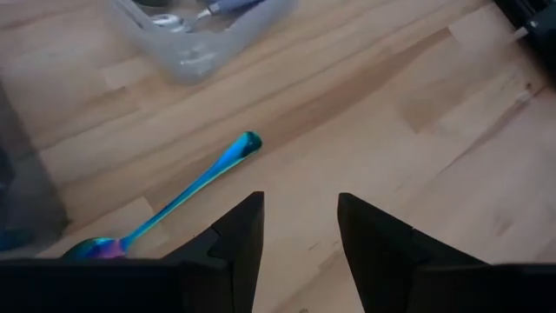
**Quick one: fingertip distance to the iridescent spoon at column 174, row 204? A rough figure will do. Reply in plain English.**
About 6 inches.

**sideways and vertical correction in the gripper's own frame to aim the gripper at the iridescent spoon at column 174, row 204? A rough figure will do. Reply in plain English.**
The gripper should go 4 inches to the left and 2 inches down.

